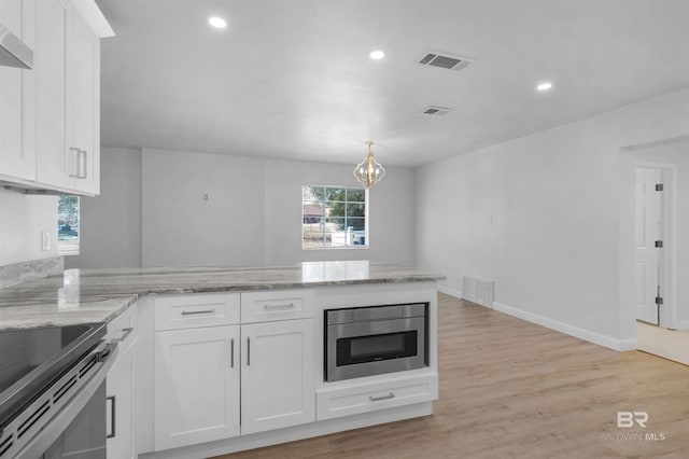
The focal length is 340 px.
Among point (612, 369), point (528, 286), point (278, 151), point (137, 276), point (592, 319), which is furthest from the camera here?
point (278, 151)

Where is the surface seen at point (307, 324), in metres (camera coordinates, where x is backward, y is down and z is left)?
(-2.00, 0.56, 0.22)

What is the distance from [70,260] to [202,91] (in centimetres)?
431

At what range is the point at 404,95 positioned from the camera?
3348 mm

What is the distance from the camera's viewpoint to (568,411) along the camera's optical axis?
2416 mm

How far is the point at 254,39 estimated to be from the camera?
2344 mm

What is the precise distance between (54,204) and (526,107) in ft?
14.2

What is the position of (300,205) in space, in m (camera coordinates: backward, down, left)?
(-6.75, -0.48, 0.87)

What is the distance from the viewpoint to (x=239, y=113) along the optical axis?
3.91 metres

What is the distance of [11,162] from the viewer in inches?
48.6

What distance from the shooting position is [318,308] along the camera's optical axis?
2.03 m

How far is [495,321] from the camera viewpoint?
15.3 ft

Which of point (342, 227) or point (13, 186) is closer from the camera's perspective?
point (13, 186)

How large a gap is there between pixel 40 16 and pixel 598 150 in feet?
15.7

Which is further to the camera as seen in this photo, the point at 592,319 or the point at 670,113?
the point at 592,319

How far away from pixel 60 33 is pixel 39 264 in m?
1.35

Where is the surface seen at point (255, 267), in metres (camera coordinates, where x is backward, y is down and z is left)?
(-2.56, 0.29, 0.67)

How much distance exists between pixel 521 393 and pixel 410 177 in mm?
5585

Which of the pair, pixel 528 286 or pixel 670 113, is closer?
pixel 670 113

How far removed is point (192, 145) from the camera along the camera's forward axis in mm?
5531

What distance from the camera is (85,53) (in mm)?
1802

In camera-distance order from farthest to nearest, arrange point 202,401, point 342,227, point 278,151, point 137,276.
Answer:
point 342,227 → point 278,151 → point 137,276 → point 202,401

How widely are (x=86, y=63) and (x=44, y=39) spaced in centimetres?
40
